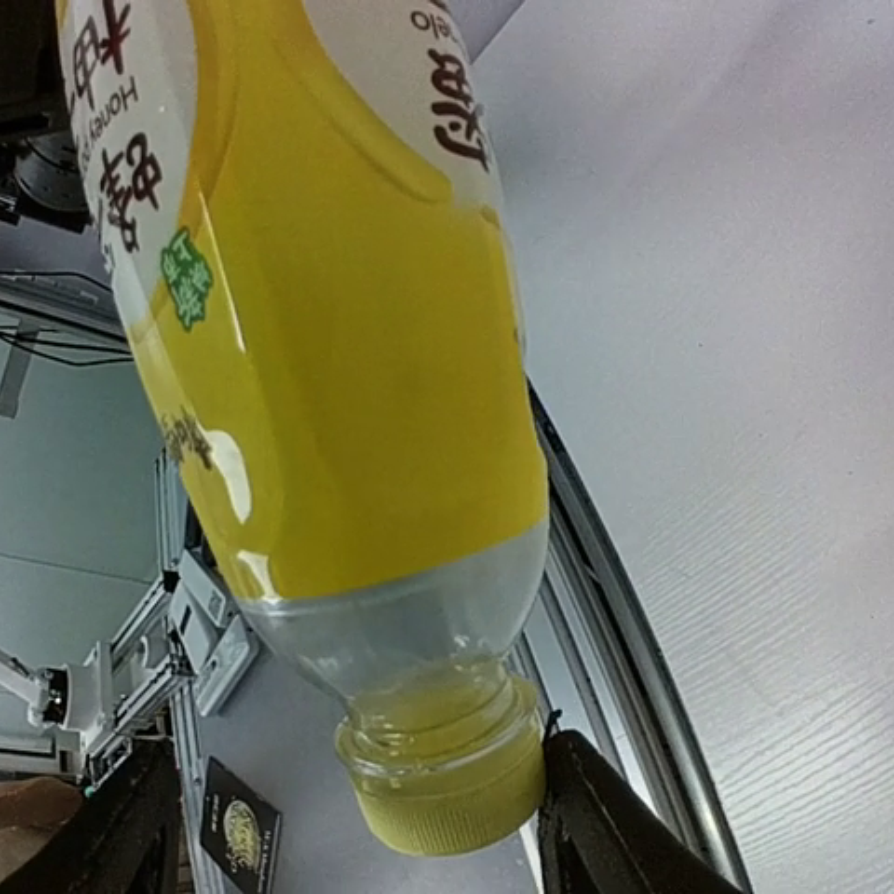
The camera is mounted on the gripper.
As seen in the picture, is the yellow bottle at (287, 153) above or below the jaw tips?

In the picture, the yellow bottle at (287, 153) is above the jaw tips.

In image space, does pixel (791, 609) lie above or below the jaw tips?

In the picture, pixel (791, 609) is above the jaw tips.

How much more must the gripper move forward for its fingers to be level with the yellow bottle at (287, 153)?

0.5in in the pointing direction.

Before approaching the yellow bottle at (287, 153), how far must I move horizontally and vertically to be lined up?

Roughly 0.3in left and 3.5in up.

